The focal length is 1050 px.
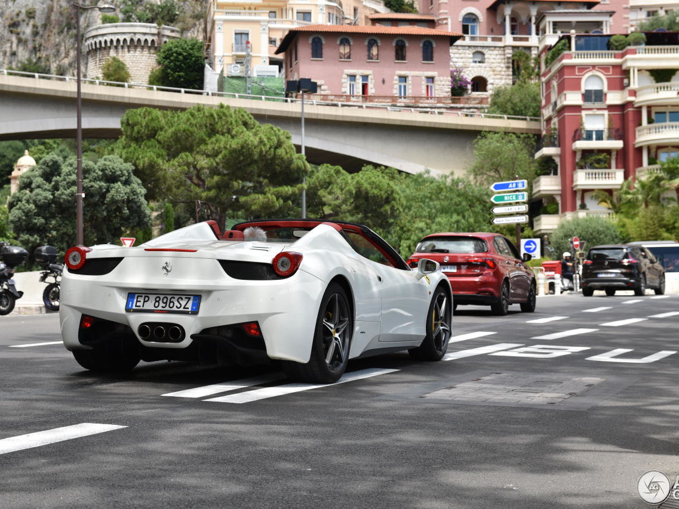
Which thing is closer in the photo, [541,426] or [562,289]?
[541,426]

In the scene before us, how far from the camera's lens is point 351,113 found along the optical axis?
2633 inches

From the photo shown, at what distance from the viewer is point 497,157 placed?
70.6m

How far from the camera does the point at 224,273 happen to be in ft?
24.5

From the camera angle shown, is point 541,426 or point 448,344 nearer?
point 541,426

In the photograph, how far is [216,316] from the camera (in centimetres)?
737

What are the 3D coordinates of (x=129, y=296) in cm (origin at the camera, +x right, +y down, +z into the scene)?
(-153, 31, 765)

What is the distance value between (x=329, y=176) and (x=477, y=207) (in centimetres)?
1124

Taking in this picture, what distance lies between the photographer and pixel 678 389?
8.34 m

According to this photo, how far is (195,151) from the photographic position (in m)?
55.0

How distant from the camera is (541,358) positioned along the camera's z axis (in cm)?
1086

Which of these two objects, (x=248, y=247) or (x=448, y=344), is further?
(x=448, y=344)

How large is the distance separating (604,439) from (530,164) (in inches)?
2786

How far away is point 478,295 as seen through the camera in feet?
64.1

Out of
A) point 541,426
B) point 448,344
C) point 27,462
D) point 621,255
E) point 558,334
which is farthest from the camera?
point 621,255

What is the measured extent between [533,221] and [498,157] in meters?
8.12

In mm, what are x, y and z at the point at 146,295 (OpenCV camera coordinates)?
(-1405, 299, 7598)

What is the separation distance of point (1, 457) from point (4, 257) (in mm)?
16392

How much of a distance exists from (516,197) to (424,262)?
2644 centimetres

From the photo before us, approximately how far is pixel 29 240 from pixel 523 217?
26.5 meters

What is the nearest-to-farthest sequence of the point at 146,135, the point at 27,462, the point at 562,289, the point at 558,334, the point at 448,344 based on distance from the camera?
the point at 27,462 < the point at 448,344 < the point at 558,334 < the point at 562,289 < the point at 146,135

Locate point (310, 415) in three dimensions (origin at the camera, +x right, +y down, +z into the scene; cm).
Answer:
(-18, 98, 639)

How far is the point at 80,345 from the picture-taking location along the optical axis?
313 inches
